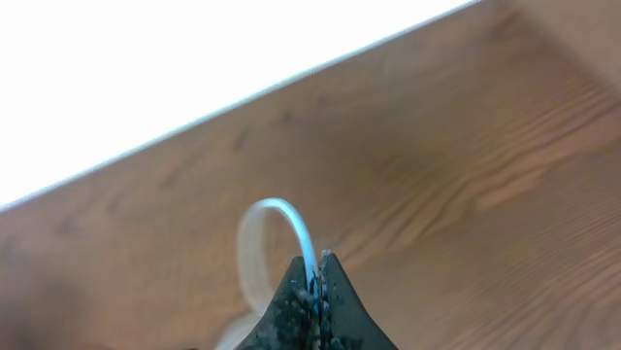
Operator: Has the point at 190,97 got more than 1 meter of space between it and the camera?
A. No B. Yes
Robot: A.
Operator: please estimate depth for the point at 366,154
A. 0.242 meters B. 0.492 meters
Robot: B.
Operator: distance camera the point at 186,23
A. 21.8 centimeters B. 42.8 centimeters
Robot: B.
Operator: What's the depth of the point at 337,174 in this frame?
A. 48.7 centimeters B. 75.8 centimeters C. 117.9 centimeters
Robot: A.
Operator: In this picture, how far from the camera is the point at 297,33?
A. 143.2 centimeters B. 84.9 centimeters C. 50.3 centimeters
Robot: C.
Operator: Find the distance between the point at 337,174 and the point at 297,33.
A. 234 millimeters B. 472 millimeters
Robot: A.
